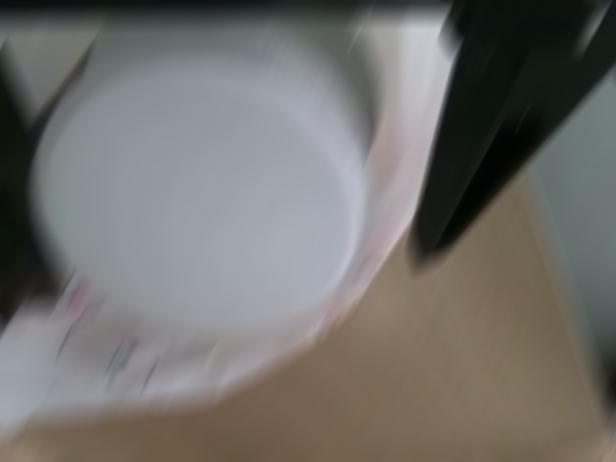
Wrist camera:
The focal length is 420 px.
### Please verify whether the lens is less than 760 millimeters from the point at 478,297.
Yes.

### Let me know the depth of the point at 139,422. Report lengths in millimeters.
364

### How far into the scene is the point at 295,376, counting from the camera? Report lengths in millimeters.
355

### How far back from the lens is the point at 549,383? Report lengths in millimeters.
395

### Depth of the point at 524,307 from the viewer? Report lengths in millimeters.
340

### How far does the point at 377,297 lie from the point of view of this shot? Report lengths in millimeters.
317

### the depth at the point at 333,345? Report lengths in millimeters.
340

